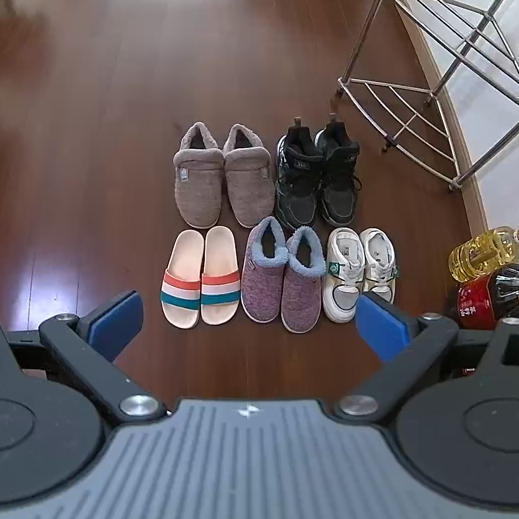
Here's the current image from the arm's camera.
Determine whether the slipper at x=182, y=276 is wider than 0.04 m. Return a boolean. true
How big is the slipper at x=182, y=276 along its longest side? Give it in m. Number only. 0.241
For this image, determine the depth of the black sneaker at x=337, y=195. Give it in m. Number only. 0.945
